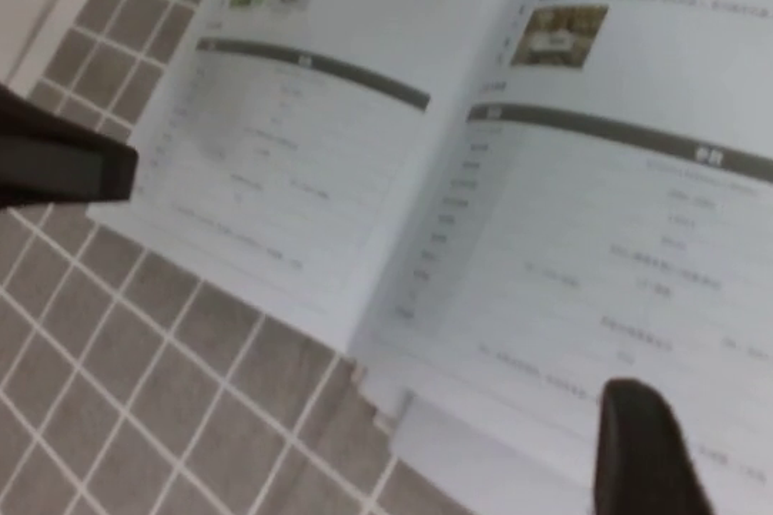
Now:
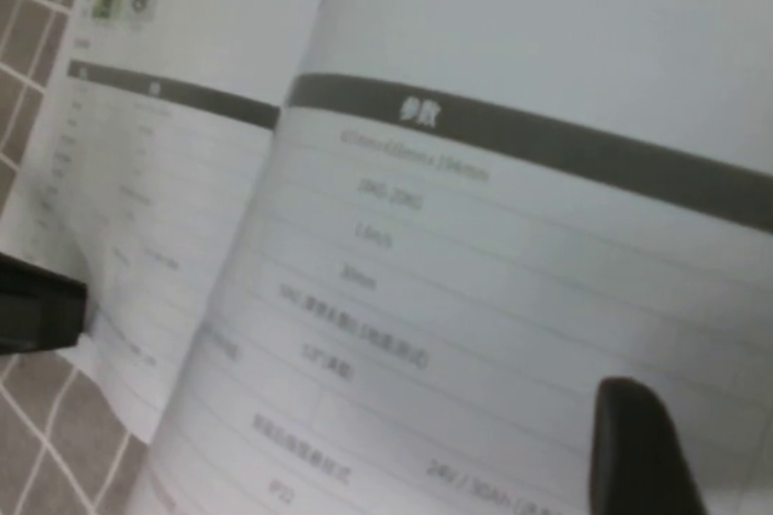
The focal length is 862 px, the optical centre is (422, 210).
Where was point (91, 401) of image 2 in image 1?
[224, 299]
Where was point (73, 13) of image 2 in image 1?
[202, 4]
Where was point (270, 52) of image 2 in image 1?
[423, 43]
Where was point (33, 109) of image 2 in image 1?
[150, 77]
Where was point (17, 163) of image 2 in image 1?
[132, 122]
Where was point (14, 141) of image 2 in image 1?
[128, 103]
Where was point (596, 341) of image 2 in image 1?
[701, 215]
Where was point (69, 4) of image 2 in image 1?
out of view
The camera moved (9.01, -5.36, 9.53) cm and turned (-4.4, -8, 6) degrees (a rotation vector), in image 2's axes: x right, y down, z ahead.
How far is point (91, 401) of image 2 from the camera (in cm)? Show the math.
In image 1: (224, 299)
Lens distortion: small
Corrected for the turn = (224, 299) rotated by (4.4, 8, -6) degrees = (355, 245)
Disparity in x = 355 - 91 = 264 px
Pixels from centre = 355 - 422 = -67 px
Depth = (focal length · move right - pixels from centre · move ahead) / disparity = (862 · 9.01 - (-67) · 9.53) / 264 = (7766.62 - (-638.51)) / 264 = 8405.13 / 264 = 31.8 cm
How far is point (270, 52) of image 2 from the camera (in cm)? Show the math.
In image 1: (423, 43)
Lens distortion: small
Corrected for the turn = (423, 43) rotated by (4.4, 8, -6) degrees = (524, -34)
Disparity in x = 524 - 270 = 254 px
Pixels from centre = 524 - 422 = 102 px
Depth = (focal length · move right - pixels from centre · move ahead) / disparity = (862 · 9.01 - 102 · 9.53) / 254 = (7766.62 - 972.06) / 254 = 6794.56 / 254 = 26.8 cm
